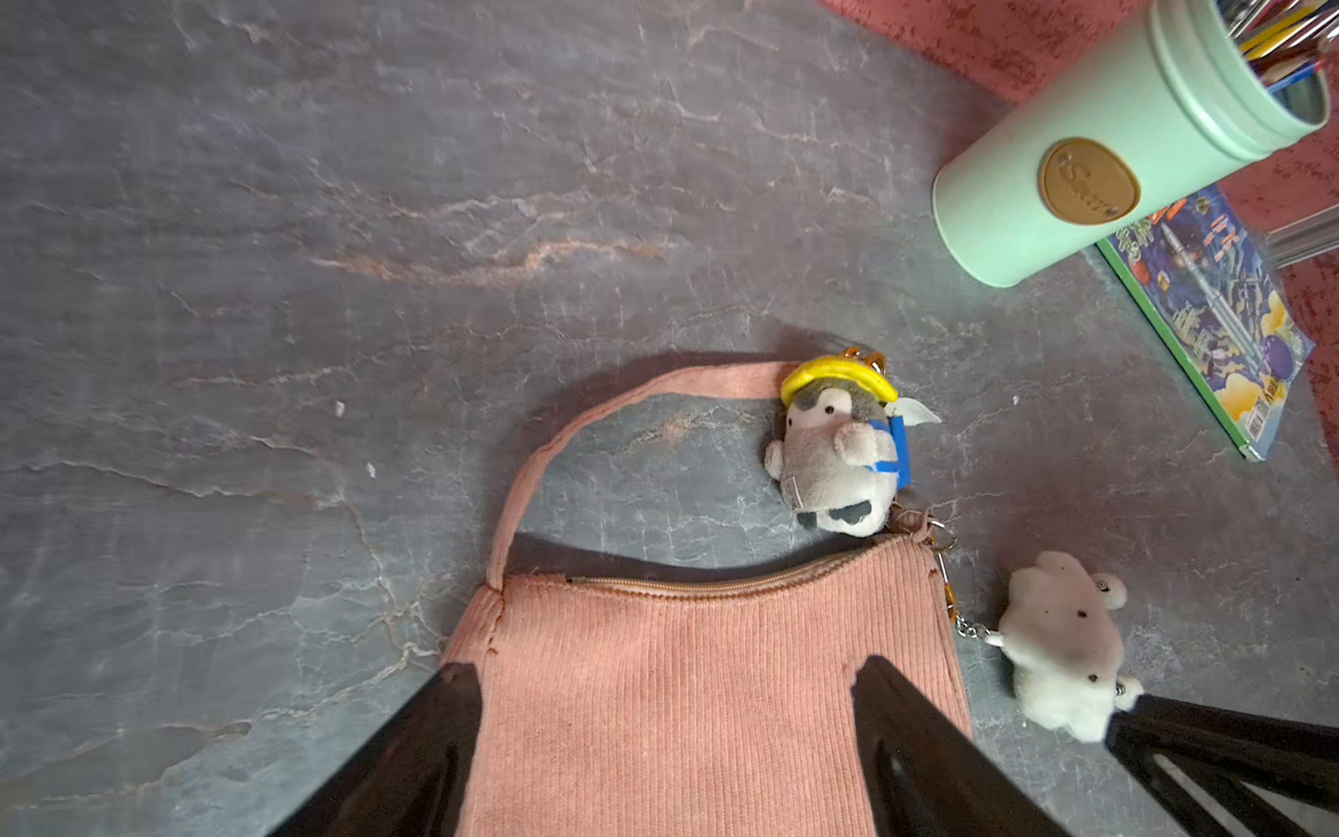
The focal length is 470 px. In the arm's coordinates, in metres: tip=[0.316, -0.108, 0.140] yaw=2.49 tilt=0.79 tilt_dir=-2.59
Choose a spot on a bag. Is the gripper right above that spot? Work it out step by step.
Bag: pixel (667, 699)
Going straight down, the gripper lands at: (574, 612)
Error right in the image ≈ 0.045 m
Error up in the image ≈ -0.037 m
Image right, in the arm's axes = (cos(yaw), sin(yaw)) = (cos(2.49), sin(2.49)) = (-0.795, 0.606)
Image up, in the arm's axes = (-sin(yaw), cos(yaw)) = (-0.606, -0.795)
Move = error right × image right + error up × image up = 0.045 × (-0.795, 0.606) + (-0.037) × (-0.606, -0.795) = (-0.013, 0.057) m
Goal = tip + move = (0.316, -0.108) + (-0.013, 0.057) = (0.303, -0.051) m
Length of the move = √((-0.013)² + 0.057²) = 0.058 m
Lined up (within 0.02 m)? 0.058 ≥ 0.02, so no
